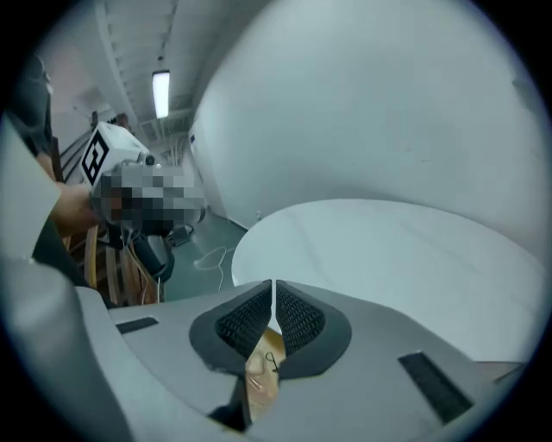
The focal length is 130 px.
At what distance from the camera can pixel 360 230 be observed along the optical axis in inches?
14.03

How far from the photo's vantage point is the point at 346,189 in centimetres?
63.2

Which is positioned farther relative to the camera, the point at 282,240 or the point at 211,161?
the point at 211,161

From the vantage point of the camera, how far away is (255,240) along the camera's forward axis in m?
0.42

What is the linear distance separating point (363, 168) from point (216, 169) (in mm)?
2028

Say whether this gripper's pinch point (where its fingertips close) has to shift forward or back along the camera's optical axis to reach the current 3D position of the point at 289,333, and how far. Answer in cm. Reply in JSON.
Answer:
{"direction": "back", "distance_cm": 2.7}

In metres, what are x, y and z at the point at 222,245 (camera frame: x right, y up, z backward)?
(-0.799, -0.387, -1.832)

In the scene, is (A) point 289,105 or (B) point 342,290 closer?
(B) point 342,290

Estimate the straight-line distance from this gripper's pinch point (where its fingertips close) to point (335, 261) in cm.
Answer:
23.1

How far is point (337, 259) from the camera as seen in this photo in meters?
0.28

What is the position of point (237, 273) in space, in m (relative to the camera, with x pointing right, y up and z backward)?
(-0.098, -0.135, -0.306)

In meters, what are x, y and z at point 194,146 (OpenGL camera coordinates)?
(-1.815, 1.619, -2.369)

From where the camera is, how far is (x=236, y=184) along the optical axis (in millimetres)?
1597

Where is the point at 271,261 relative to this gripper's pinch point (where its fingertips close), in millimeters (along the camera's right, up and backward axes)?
(-7, -54, -219)

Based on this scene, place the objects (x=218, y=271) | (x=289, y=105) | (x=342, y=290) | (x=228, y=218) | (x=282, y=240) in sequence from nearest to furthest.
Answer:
(x=342, y=290)
(x=282, y=240)
(x=289, y=105)
(x=218, y=271)
(x=228, y=218)

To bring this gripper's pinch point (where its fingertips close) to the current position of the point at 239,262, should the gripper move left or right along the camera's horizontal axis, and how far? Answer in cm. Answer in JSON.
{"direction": "left", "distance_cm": 9.5}

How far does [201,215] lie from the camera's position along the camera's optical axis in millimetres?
155

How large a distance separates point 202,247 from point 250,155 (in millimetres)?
1567

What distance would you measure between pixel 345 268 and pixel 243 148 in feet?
4.30

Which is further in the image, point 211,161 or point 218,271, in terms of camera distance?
point 211,161

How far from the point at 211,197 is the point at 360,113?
2910 millimetres

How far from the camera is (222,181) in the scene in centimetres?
190.1

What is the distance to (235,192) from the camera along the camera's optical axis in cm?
174.7

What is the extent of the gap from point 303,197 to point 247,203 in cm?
88.0

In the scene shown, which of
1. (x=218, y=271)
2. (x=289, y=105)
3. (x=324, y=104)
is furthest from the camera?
(x=218, y=271)

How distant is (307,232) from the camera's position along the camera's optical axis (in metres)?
0.40

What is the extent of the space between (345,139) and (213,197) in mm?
2690
